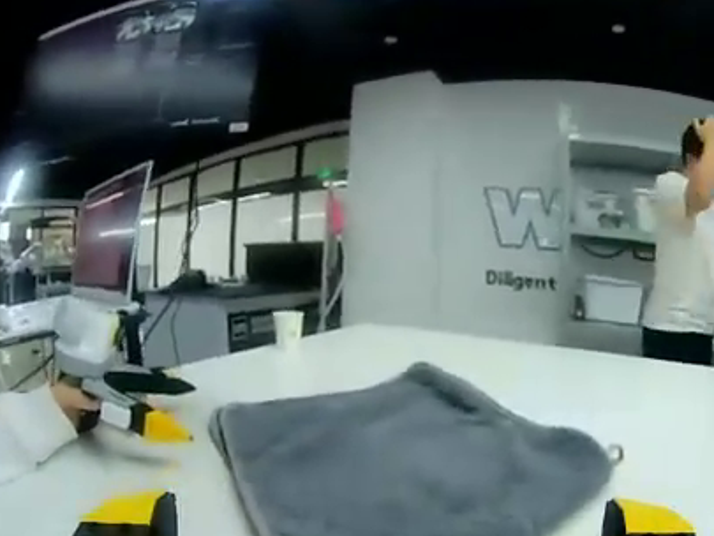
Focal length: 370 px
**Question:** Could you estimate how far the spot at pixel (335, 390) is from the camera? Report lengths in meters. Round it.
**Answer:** From where the picture was taken, the spot at pixel (335, 390) is about 0.56 m away.

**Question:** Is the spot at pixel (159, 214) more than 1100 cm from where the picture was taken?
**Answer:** Nope.

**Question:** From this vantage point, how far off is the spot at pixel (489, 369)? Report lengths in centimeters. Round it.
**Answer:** From the viewpoint of this photo, the spot at pixel (489, 369) is 71 cm away.

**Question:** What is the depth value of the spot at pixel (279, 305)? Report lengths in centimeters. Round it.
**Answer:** The range from the camera to the spot at pixel (279, 305) is 259 cm.

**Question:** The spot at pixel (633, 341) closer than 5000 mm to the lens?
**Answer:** Yep.

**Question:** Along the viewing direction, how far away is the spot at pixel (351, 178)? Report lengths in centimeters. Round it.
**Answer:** The range from the camera to the spot at pixel (351, 178) is 310 cm.

